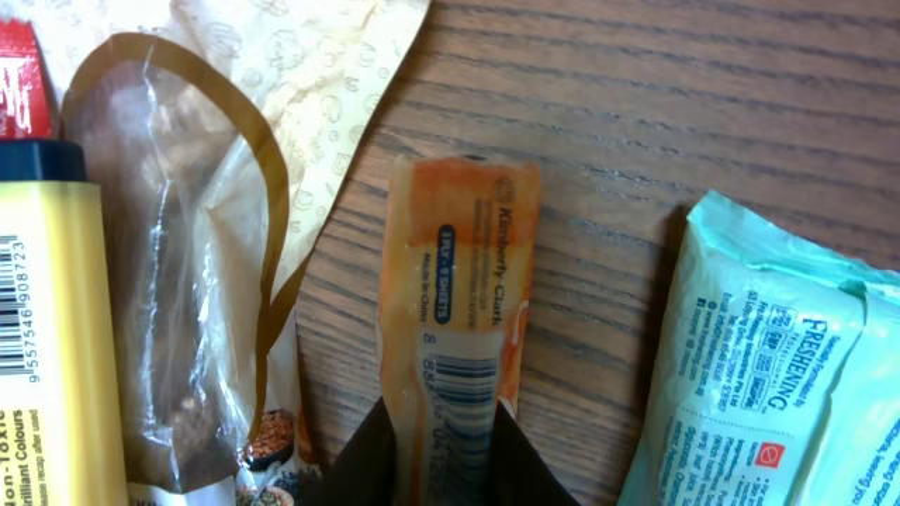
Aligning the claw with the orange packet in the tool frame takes 0 in right and 2 in up.
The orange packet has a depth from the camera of 3 in.
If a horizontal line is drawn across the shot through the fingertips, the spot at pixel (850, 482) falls below it.
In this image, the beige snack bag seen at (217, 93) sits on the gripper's left.
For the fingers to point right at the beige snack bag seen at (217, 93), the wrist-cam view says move up.
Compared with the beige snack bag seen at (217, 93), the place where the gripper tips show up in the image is lower.
